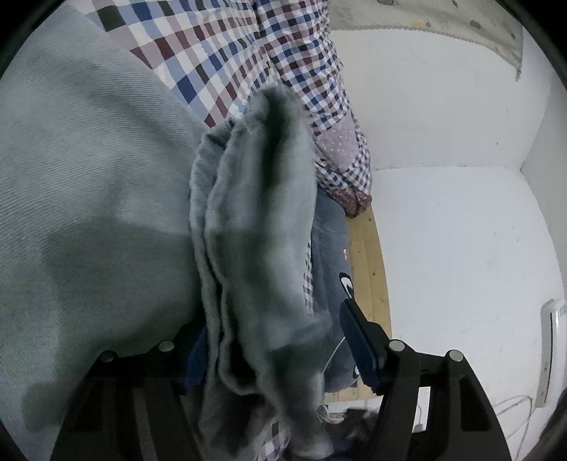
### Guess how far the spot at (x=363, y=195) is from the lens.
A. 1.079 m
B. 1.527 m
A

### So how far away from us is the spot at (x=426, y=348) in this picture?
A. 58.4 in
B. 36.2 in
B

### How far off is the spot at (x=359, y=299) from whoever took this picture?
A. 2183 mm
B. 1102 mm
B

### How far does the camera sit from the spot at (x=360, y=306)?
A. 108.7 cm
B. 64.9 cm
A

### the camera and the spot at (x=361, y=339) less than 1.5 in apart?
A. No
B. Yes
A

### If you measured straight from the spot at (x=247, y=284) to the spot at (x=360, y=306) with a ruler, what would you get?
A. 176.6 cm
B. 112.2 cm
B

